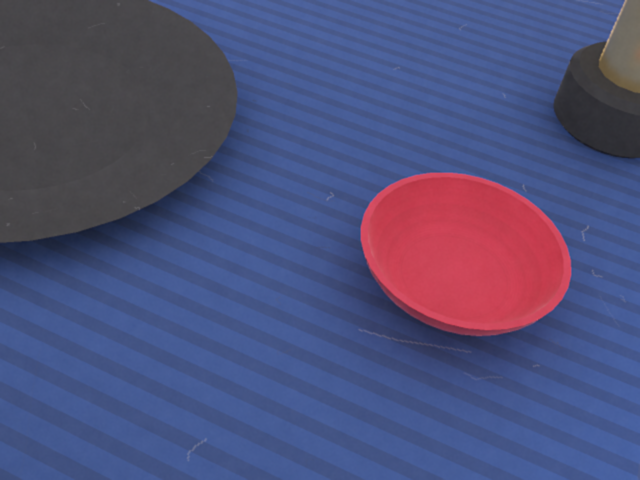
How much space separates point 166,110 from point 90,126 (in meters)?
0.04

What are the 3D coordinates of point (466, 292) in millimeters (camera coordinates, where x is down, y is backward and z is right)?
(23, -323, 64)

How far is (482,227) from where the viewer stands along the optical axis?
0.34 metres

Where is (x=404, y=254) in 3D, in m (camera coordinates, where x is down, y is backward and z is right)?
(0.007, -0.334, 0.038)

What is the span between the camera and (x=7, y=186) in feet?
1.11

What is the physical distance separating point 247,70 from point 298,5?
82mm

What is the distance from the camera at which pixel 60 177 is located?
0.34m

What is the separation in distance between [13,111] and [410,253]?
21.1 centimetres

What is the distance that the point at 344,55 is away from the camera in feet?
1.47

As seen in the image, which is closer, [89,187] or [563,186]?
[89,187]

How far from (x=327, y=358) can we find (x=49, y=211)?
135 millimetres

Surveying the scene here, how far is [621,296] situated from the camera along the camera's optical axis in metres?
0.34

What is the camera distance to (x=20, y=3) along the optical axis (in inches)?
16.71

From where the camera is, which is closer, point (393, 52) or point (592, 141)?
point (592, 141)

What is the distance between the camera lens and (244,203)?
13.85 inches

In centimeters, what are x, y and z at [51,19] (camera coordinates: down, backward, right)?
(-12.5, -42.2, -15.3)

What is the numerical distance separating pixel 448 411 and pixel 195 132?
179 millimetres

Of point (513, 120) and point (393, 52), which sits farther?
point (393, 52)

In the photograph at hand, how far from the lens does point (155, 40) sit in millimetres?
416

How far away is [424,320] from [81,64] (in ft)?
0.80

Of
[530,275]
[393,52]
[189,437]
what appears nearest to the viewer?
[189,437]

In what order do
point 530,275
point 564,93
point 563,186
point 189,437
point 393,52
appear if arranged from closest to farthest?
point 189,437
point 530,275
point 563,186
point 564,93
point 393,52

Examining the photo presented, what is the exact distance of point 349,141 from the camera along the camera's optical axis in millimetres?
392
